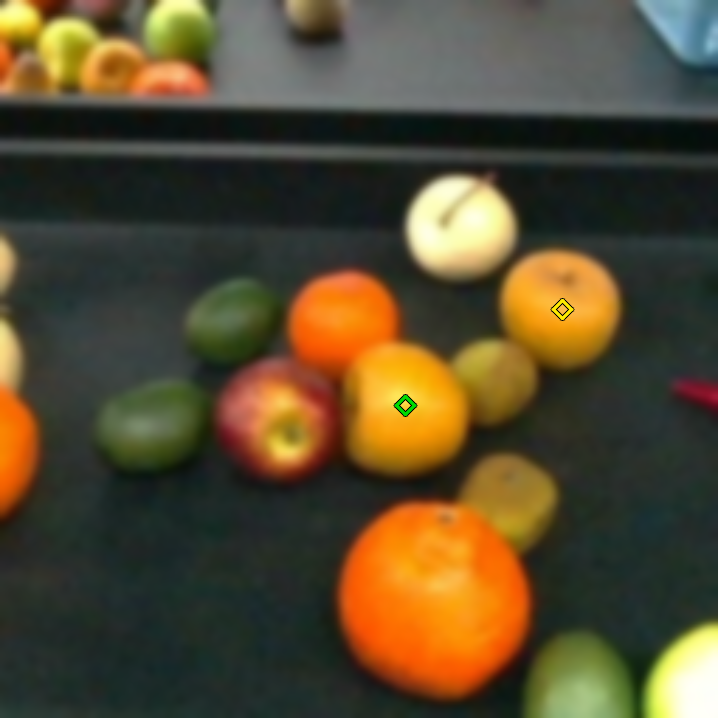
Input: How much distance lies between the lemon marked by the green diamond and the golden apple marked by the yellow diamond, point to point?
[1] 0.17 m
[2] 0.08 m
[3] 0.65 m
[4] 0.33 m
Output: [1]
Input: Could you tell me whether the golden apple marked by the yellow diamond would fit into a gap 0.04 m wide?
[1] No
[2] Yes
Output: [1]
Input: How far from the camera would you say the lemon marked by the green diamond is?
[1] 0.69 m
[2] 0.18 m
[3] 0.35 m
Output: [1]
